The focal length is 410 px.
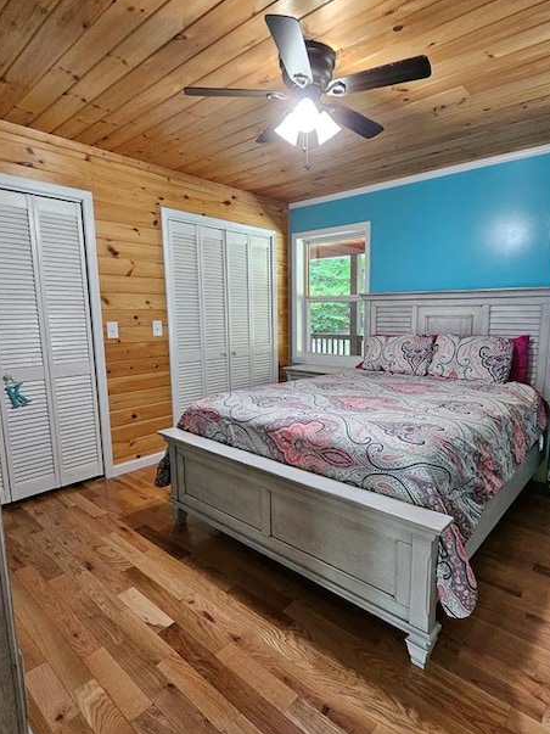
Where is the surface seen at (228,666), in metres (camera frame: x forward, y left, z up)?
(1.53, 0.17, -1.11)

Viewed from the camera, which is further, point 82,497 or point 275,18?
point 82,497

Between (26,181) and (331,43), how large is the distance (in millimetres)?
2118

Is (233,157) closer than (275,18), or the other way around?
(275,18)

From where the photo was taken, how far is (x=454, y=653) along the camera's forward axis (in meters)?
1.51

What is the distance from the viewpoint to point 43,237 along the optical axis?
2905 millimetres

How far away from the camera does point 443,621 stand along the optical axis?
1673 millimetres

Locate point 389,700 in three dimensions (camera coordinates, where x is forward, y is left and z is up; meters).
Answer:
(1.35, -0.39, -1.13)

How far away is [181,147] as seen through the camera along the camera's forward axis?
3039 mm

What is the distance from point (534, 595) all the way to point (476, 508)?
22.9 inches

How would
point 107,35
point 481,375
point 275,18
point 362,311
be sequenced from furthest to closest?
point 362,311 > point 481,375 > point 107,35 > point 275,18

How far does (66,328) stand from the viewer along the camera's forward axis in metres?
3.06

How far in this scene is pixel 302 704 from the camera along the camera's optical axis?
136 cm

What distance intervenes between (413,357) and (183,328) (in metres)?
2.01

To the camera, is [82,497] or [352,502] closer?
[352,502]

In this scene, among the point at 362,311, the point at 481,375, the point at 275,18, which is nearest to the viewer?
the point at 275,18

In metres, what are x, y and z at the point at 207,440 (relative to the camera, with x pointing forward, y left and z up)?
(2.31, 0.36, -0.41)

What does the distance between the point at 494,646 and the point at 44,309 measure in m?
3.18

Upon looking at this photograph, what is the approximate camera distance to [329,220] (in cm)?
422

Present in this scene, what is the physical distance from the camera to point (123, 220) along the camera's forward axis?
328cm

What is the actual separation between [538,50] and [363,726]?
9.21 ft

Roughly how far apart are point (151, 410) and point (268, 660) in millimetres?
2410

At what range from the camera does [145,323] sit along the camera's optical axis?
3.48 metres
